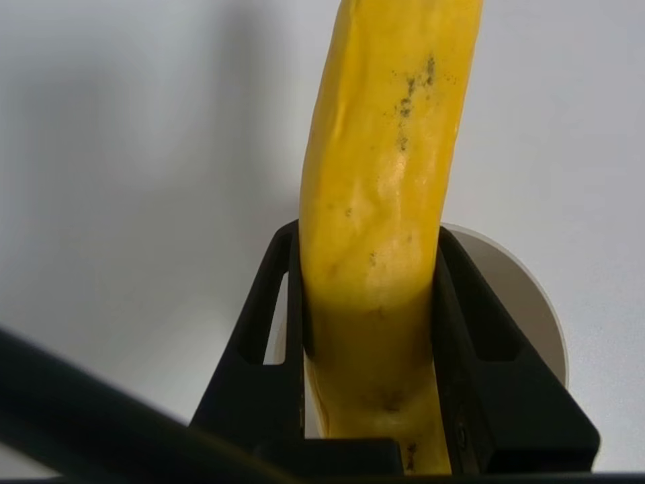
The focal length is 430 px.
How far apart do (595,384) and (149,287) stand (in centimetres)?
23.9

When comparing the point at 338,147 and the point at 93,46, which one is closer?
the point at 338,147

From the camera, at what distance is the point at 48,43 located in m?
0.241

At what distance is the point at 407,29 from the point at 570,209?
0.626 feet

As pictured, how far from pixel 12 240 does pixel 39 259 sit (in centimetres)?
1.9

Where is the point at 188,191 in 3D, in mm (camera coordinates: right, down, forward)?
(-72, -27, 233)

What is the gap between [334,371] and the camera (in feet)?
0.330

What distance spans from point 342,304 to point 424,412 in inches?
1.30

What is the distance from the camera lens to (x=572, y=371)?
22.4cm

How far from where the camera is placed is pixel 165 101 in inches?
9.34

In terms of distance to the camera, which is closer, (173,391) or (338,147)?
(338,147)

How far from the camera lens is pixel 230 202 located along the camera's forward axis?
0.763ft

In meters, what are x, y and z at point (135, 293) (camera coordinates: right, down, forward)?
(-0.099, 0.027, 0.229)

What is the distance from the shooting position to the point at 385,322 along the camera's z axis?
0.096 metres

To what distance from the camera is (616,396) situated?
0.223 m

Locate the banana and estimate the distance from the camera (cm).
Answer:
[376,222], 9.1 cm

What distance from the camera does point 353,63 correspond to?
0.086 metres
